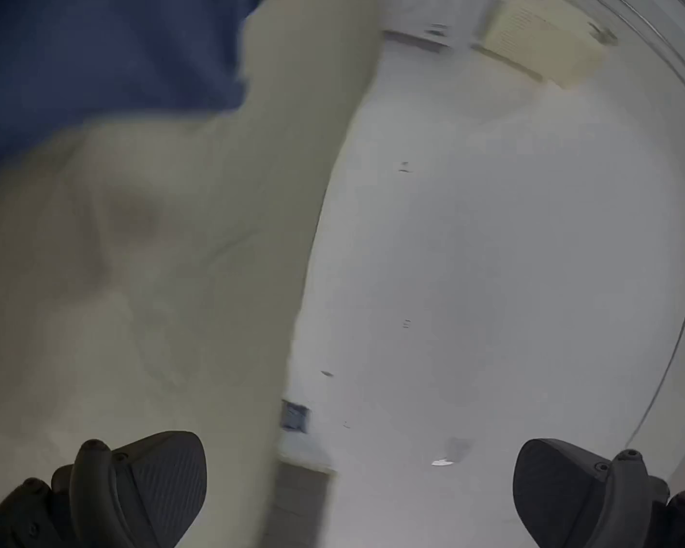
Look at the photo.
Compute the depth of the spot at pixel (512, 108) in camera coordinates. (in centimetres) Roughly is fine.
Maybe 98 centimetres.

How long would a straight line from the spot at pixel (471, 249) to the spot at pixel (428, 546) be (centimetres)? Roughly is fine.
About 224 centimetres.

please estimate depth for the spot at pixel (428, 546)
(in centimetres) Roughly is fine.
About 133 centimetres.

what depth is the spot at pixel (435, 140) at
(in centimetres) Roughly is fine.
Approximately 105 centimetres.

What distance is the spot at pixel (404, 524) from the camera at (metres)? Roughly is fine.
Around 1.32 metres.

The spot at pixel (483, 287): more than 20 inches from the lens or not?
yes

